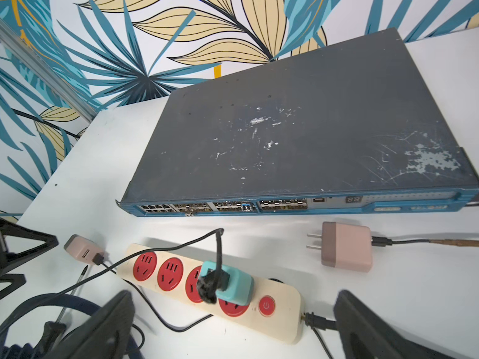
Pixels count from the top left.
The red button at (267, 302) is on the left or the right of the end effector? To grasp the red button at (267, 302), the jaws have to slide right.
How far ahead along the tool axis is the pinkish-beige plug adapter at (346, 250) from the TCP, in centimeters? For the fingertips to be even with the pinkish-beige plug adapter at (346, 250), the arm must advance 9.8 centimeters.
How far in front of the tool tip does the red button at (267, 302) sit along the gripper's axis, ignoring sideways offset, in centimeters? Ignoring sideways offset, the red button at (267, 302) is ahead of the fingertips along the gripper's pointing direction by 7.4 centimeters.
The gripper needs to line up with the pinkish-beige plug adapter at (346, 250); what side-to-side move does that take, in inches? The lateral shift required before the jaws line up with the pinkish-beige plug adapter at (346, 250) is 4.5 inches right.
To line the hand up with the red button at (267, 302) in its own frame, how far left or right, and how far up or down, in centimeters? The alignment correction needed for the red button at (267, 302) in the gripper frame is 3.4 centimeters right and 10.6 centimeters down.
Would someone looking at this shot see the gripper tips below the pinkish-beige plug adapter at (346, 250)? Yes.
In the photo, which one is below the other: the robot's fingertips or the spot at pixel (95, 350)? The spot at pixel (95, 350) appears below the robot's fingertips in the photo.
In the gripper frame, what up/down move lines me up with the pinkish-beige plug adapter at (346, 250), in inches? The TCP, moving up or down in gripper coordinates to center on the pinkish-beige plug adapter at (346, 250), needs to go 2.5 inches down.
